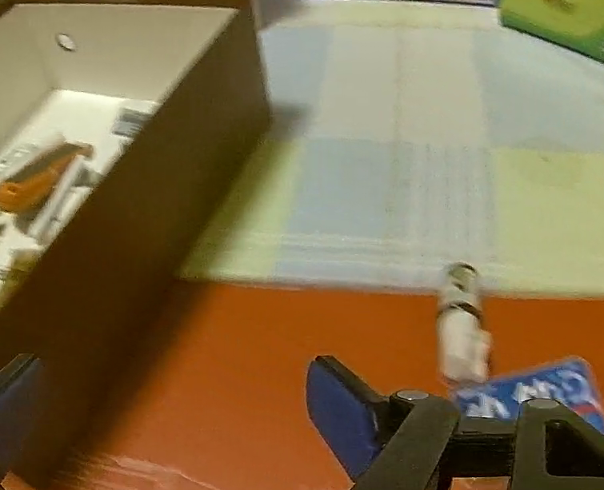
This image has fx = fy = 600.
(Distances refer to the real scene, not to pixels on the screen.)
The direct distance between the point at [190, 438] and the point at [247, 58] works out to 26.4 cm.
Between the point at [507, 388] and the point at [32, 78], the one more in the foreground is the point at [507, 388].
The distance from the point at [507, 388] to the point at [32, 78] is 49.2 cm.
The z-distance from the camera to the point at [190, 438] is 32.1 cm.
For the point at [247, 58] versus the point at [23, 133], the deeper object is the point at [23, 133].
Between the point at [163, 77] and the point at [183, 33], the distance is 5.8 cm.
